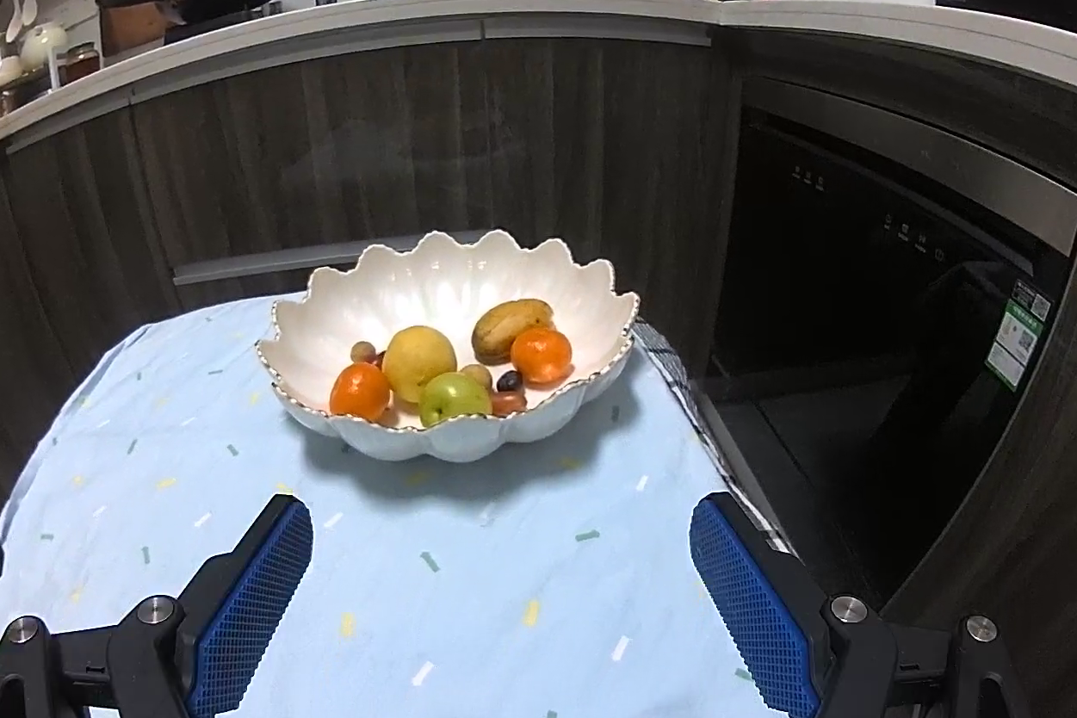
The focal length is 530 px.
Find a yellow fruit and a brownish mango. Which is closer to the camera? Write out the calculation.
Yellow fruit: at (418, 362), depth ≈ 36.3 cm
Brownish mango: at (509, 325), depth ≈ 42.6 cm
Compare the depths: 36.3 < 42.6
Answer: yellow fruit
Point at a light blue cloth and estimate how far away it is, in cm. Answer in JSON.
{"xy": [407, 619], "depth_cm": 25.2}
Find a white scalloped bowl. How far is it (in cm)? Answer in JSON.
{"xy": [423, 284], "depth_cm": 50.6}
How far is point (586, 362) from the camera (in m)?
0.41
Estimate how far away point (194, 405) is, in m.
0.41
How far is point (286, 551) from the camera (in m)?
0.10
